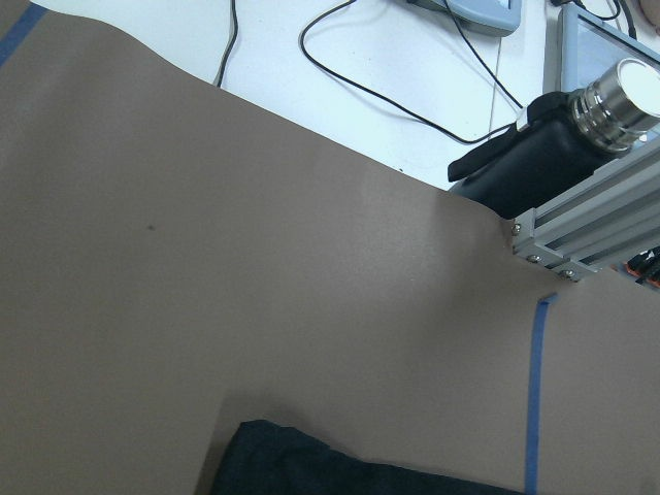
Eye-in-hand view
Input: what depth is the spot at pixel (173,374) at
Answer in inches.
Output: 10.1 inches
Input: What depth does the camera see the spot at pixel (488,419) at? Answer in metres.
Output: 0.314 metres
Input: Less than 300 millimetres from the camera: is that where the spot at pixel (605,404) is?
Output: nope
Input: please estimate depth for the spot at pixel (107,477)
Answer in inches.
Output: 9.0 inches
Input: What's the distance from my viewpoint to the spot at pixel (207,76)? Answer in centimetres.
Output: 46.3 centimetres
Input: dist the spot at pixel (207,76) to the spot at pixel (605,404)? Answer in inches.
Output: 17.4 inches
